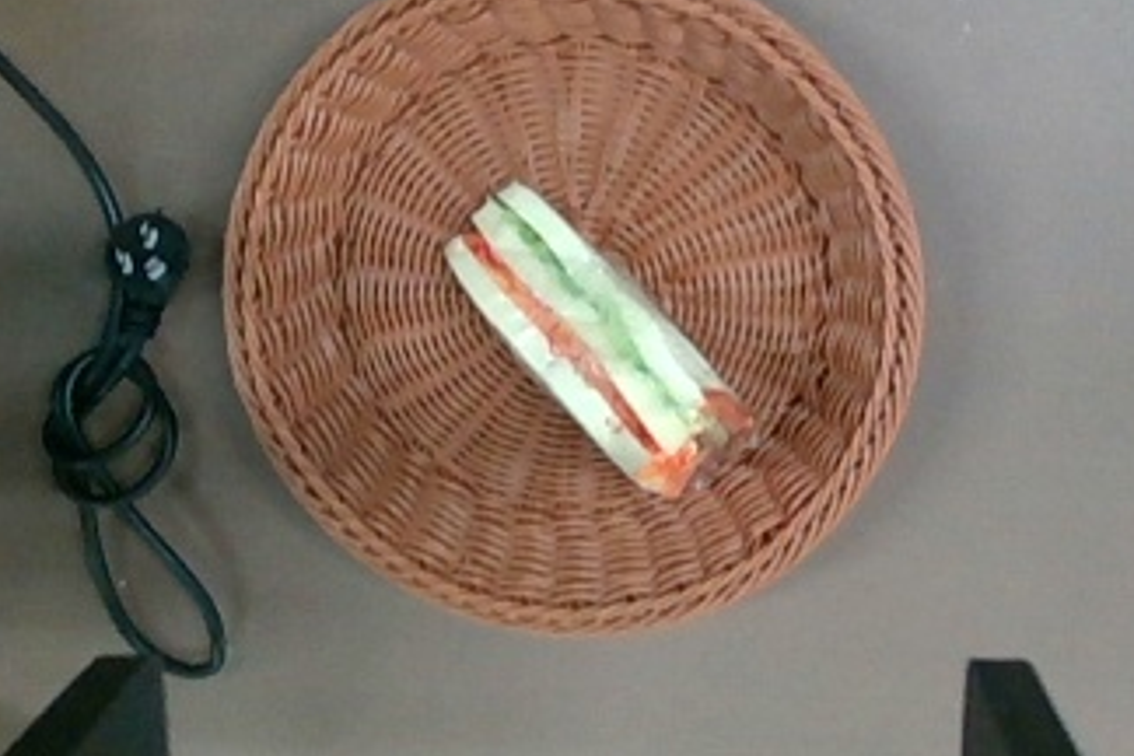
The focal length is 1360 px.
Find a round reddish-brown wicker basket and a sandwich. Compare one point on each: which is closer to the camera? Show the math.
Round reddish-brown wicker basket: at (390, 264), depth ≈ 60.9 cm
Sandwich: at (600, 337), depth ≈ 52.8 cm
Compare the depths: 52.8 < 60.9
Closer to the camera: sandwich
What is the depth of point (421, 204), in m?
0.60
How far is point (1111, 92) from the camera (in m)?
0.60
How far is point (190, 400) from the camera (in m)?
0.64
